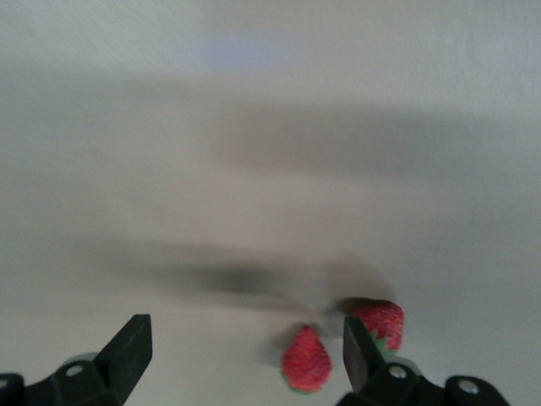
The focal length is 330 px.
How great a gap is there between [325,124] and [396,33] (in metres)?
0.050

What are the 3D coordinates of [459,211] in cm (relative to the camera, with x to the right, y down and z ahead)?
(10.3, 0.4, 17.9)

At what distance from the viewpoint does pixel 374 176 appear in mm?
171

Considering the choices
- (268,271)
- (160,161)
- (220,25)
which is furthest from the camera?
(268,271)

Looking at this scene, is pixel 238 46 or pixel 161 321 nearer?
pixel 238 46

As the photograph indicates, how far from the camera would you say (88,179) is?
0.170m

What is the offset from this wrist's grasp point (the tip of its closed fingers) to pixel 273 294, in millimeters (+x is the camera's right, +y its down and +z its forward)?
(11, -5, 36)

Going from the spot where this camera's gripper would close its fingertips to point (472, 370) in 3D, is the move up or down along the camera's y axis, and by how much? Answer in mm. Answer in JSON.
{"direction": "down", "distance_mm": 55}

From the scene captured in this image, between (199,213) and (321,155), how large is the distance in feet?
0.238

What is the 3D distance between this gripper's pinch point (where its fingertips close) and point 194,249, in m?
0.053

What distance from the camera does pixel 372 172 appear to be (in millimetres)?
171

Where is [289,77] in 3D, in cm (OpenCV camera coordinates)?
(0.8, -5.9, 15.3)

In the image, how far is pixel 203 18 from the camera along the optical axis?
14.2 cm

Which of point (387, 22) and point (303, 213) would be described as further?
point (303, 213)

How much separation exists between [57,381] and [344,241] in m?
0.141

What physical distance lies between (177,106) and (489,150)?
0.519 feet

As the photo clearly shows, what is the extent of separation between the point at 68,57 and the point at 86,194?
67 millimetres

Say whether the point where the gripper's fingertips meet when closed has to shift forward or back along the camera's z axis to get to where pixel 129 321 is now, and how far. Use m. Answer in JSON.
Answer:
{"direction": "back", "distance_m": 0.026}

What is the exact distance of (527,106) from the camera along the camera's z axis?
0.158 meters

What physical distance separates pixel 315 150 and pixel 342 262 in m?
0.069

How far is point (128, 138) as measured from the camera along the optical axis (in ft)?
0.532

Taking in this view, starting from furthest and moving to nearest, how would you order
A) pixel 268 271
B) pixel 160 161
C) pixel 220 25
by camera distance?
pixel 268 271
pixel 160 161
pixel 220 25

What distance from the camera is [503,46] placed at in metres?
0.148

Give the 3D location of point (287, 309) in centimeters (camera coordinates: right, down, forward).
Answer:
(0.9, 6.6, 20.4)

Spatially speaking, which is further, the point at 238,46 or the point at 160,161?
the point at 160,161

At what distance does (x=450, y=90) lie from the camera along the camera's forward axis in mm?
155

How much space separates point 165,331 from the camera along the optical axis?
209 mm
